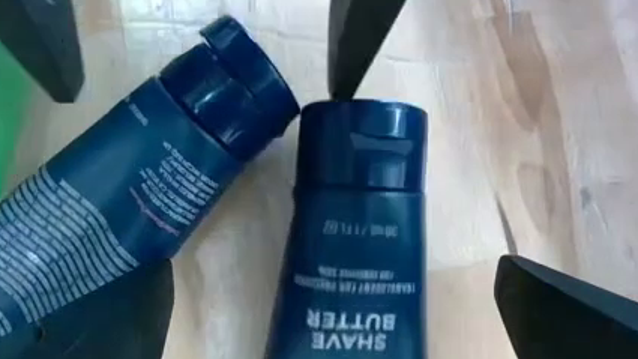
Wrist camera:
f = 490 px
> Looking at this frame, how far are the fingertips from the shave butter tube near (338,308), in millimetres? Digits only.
10
